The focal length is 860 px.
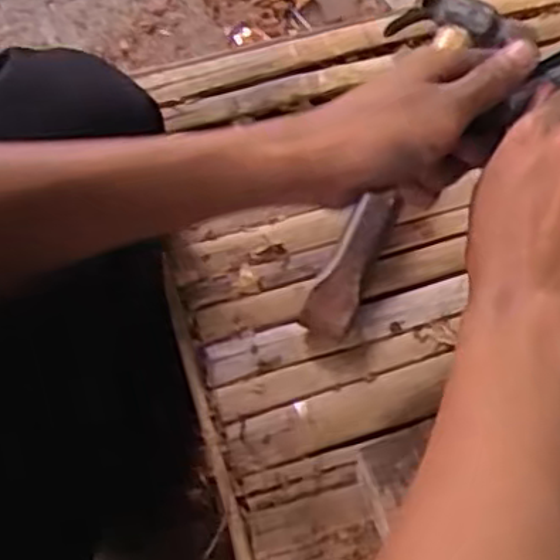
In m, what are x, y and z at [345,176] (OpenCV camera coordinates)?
(0.029, -0.047, 0.384)

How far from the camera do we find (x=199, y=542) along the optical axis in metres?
0.818

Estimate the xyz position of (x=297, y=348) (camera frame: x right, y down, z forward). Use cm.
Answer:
(1.0, 3.8, 48.8)

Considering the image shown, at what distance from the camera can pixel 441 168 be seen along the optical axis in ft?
1.321

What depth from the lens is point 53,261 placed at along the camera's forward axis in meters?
0.410

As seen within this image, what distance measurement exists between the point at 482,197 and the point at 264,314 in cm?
16.7

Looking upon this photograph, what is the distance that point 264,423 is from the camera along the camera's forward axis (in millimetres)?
469

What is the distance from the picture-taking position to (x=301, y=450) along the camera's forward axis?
46.0 cm

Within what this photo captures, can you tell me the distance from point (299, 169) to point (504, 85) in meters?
0.105

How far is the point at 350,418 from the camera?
466 millimetres

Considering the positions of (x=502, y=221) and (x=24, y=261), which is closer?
(x=502, y=221)

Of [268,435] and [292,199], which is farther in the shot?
[268,435]

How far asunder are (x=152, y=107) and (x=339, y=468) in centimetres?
22.0

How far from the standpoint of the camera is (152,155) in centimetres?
38.4

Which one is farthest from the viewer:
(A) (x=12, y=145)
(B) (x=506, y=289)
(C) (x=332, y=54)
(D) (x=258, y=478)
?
(C) (x=332, y=54)

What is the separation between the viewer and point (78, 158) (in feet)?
1.286

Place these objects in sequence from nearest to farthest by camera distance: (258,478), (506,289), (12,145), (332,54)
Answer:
(506,289)
(12,145)
(258,478)
(332,54)

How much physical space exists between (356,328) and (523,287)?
0.505 feet

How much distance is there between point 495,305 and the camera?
345 mm

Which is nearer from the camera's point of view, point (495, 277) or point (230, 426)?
point (495, 277)

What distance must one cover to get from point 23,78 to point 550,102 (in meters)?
0.273

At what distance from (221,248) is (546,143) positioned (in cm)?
22.2

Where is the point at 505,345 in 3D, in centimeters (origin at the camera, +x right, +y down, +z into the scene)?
(8.6, 2.5, 32.4)
